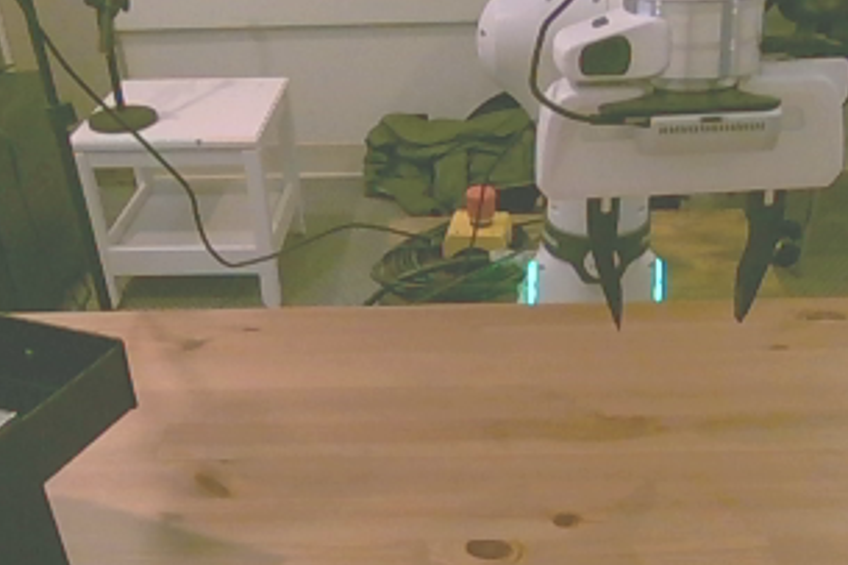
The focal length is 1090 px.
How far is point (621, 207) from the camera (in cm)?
72.3
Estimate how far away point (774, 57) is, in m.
0.69
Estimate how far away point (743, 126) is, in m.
0.69
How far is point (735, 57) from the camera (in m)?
0.65
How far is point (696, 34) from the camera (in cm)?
64.0
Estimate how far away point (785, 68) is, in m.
0.69
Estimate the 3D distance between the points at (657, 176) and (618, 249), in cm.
5.6
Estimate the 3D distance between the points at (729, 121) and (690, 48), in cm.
6.6
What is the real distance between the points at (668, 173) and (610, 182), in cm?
3.8
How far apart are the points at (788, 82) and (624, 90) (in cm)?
10.3
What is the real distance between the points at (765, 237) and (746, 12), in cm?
15.6
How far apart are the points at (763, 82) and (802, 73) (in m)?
0.02
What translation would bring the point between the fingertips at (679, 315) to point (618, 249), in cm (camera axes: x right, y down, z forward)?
-4.9, -4.3, -3.4
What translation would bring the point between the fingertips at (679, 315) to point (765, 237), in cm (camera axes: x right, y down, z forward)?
4.9, -5.0, -3.9
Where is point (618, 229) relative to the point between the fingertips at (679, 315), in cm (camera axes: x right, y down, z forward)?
-5.0, -5.5, -4.0
